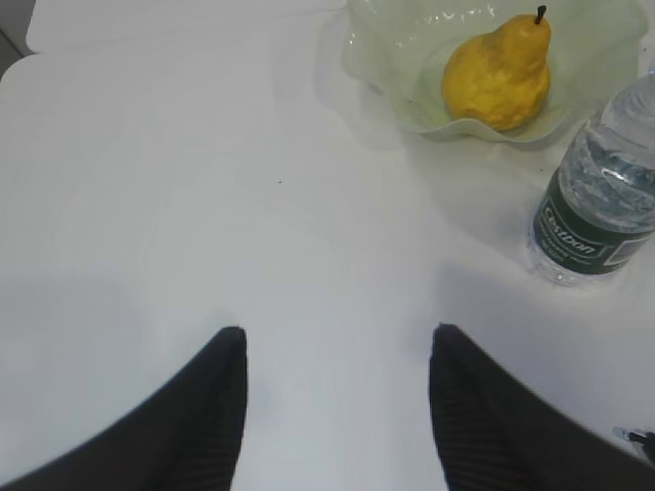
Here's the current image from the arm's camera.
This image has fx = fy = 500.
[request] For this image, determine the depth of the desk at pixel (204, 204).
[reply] 15.2 inches
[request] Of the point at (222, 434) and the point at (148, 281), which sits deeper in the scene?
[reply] The point at (148, 281)
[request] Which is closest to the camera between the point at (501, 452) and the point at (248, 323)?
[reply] The point at (501, 452)
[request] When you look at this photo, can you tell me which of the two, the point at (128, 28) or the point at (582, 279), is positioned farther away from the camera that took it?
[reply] The point at (128, 28)
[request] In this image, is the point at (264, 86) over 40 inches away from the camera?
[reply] Nope
